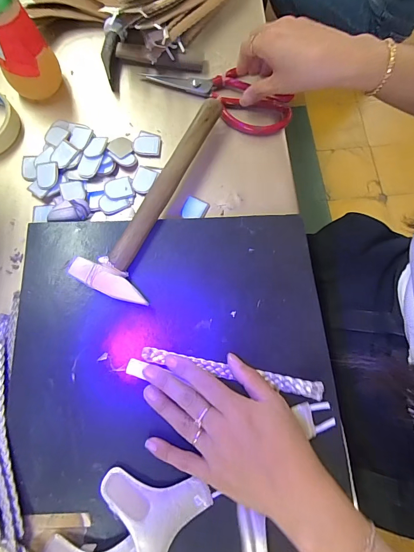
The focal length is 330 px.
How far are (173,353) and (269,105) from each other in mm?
321

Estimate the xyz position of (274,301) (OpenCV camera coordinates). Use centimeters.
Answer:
(6.8, 2.4, 34.4)

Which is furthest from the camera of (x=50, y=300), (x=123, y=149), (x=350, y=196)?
(x=350, y=196)

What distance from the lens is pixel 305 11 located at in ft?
3.199

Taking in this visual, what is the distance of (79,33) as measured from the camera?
0.414 m

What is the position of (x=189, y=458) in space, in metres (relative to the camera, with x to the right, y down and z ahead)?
(-0.016, 0.153, 0.298)

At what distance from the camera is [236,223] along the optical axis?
357 millimetres

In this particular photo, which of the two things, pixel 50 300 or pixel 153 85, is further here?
pixel 153 85

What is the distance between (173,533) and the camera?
0.296 metres

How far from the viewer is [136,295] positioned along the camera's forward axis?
0.321 meters

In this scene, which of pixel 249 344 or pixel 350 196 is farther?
pixel 350 196

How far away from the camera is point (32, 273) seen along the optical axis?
0.334 meters

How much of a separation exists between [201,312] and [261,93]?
0.851 ft

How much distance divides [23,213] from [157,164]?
166mm

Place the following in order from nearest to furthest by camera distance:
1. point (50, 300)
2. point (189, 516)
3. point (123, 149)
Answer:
point (189, 516) < point (50, 300) < point (123, 149)

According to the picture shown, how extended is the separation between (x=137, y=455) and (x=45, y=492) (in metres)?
0.083

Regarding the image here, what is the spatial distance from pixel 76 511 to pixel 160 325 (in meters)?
0.169

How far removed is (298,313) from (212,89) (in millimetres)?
294

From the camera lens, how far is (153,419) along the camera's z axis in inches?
12.28

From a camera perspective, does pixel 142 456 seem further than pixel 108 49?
No

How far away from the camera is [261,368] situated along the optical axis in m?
0.328

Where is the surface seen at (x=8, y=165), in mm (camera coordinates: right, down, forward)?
(-243, -136, 381)

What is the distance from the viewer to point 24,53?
326mm
